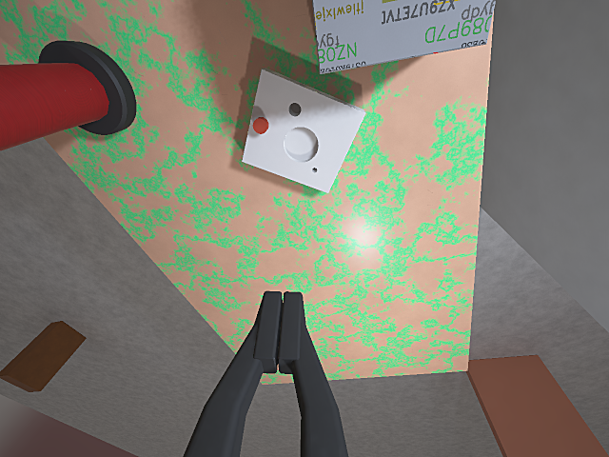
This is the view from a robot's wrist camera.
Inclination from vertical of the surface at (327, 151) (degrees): 90°
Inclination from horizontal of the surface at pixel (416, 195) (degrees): 0°
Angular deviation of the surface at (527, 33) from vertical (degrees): 0°
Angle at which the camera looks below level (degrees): 55°
